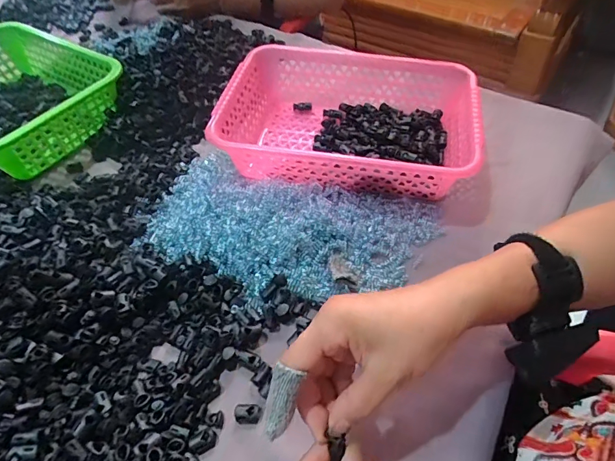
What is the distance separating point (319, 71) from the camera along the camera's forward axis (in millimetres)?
588

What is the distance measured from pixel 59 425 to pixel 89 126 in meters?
0.414

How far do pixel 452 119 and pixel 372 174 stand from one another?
0.167 metres

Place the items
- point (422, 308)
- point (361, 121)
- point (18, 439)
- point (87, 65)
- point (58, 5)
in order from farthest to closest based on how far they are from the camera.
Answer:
point (58, 5)
point (87, 65)
point (361, 121)
point (18, 439)
point (422, 308)

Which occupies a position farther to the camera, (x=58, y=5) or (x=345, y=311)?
(x=58, y=5)

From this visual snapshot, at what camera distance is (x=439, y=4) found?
1.310m

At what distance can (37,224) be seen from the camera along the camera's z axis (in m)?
0.439

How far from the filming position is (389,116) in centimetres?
55.2

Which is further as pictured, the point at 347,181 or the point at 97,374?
the point at 347,181

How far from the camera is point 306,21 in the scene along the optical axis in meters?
1.012

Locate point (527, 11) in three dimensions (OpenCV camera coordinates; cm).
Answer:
(71.2, -70.9, 128.5)

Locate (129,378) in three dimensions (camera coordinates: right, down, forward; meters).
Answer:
(-0.157, 0.131, 0.371)

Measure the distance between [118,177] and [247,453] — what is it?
37.6 centimetres

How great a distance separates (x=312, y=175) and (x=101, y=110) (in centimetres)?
33.5

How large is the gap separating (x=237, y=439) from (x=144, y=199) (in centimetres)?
30.4

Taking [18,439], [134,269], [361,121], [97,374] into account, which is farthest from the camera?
[361,121]

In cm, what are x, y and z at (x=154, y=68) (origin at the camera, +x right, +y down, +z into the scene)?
(-22.4, -23.9, 61.7)

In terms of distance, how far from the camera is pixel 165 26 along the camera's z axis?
71.0 cm

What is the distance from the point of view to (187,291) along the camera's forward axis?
0.412m

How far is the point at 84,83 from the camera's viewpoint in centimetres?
66.9

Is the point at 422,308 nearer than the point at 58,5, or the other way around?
the point at 422,308

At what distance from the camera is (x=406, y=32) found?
4.560 ft

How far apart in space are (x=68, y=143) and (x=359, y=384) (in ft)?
1.756
